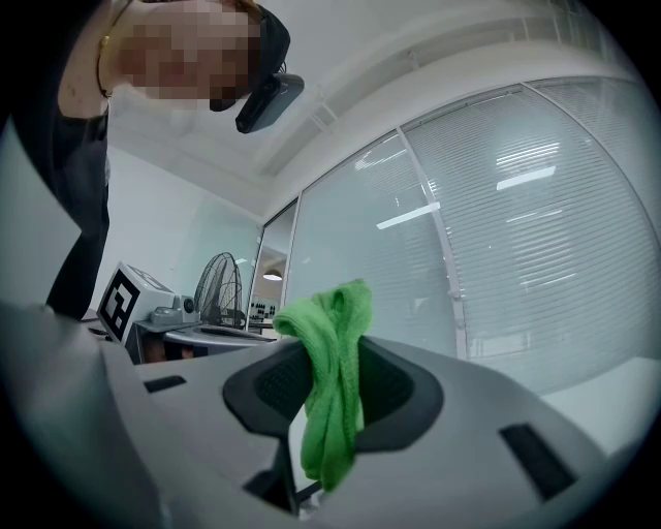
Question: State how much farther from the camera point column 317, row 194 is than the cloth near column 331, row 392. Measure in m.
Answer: ~1.15 metres

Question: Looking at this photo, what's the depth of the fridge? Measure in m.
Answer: not in the image

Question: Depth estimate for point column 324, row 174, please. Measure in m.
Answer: ~1.25 metres

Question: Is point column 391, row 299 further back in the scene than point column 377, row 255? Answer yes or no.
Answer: no

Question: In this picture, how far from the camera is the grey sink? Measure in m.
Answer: no grey sink in view

